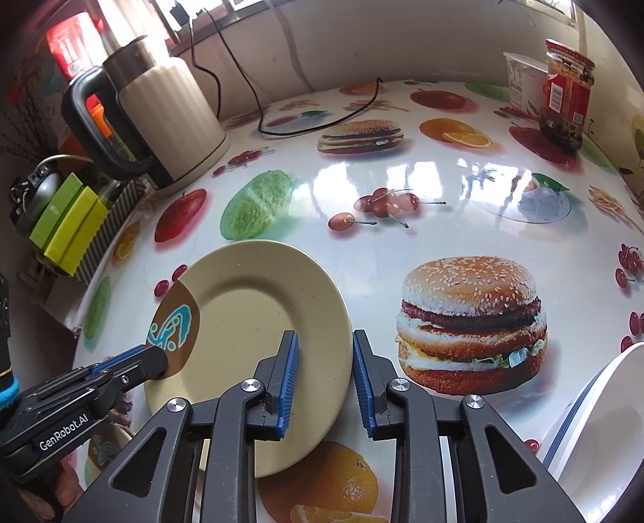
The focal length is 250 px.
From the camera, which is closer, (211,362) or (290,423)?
(290,423)

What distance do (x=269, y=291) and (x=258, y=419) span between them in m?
0.09

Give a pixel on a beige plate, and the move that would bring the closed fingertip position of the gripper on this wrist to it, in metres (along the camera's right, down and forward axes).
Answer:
(250,306), offset (-0.046, -0.016, 0.021)

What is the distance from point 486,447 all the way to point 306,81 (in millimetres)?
522

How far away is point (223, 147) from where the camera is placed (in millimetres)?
307

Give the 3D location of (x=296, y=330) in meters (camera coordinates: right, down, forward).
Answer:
(-0.014, 0.031, 0.132)

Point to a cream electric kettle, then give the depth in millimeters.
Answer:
(161,113), 209 millimeters

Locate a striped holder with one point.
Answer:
[115,226]

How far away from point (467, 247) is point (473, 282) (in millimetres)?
26

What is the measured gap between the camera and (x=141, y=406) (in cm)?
14.1

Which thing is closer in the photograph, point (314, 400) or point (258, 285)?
point (314, 400)

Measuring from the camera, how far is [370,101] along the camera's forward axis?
0.900ft

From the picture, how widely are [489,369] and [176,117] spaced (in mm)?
388

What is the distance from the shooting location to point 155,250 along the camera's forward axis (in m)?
0.23

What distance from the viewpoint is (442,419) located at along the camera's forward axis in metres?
0.06

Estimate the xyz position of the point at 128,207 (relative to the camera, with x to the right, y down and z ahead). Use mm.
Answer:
(-358, -121, 343)

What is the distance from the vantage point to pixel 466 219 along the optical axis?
5.85 inches

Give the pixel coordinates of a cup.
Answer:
[527,84]

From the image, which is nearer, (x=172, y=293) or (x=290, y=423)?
(x=290, y=423)

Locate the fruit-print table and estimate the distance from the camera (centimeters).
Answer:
[463, 225], 14.7 centimeters

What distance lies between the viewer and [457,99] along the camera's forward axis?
25.0cm

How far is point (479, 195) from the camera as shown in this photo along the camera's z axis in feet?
0.51
